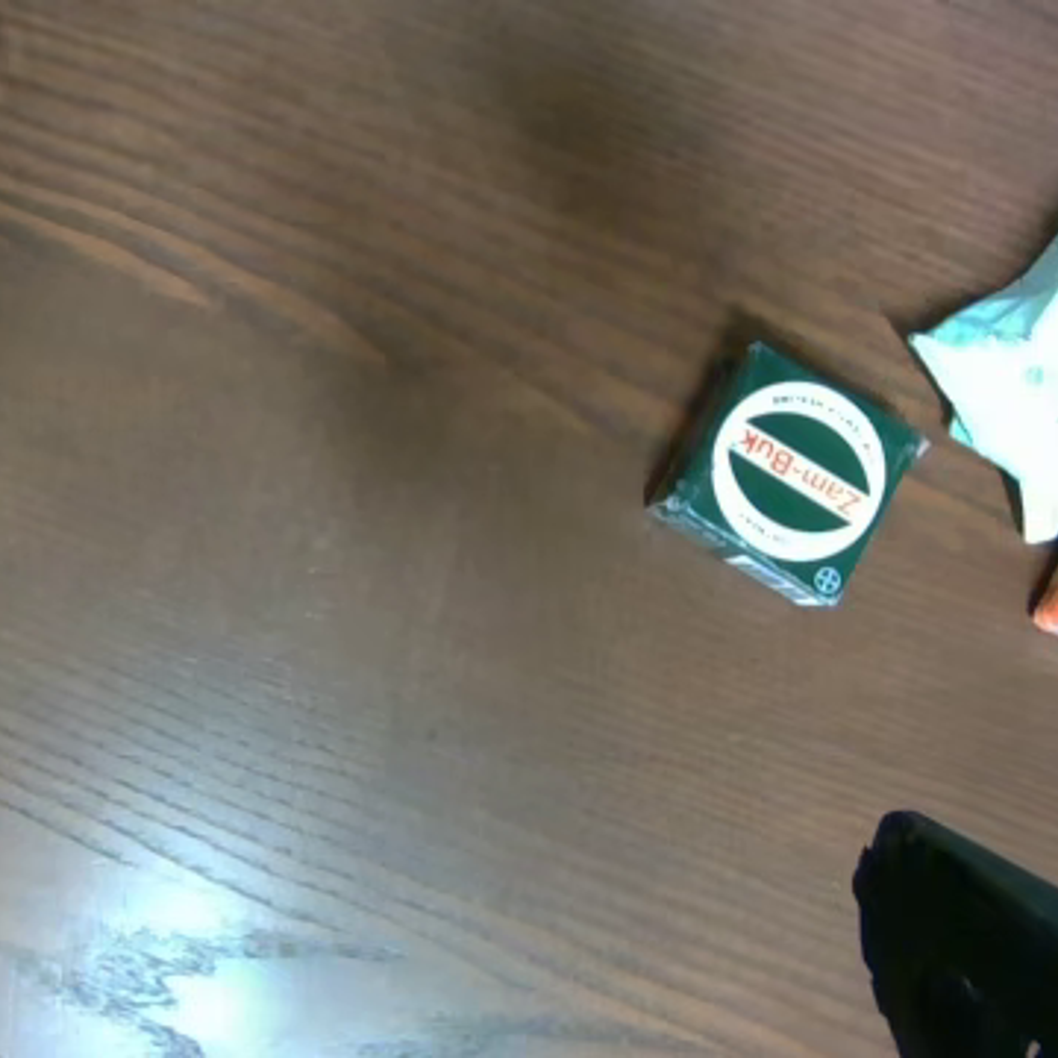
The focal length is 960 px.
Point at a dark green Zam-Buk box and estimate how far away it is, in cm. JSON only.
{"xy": [800, 456], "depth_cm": 29.8}
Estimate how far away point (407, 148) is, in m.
0.327
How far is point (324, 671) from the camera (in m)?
0.313
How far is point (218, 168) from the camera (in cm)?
32.5
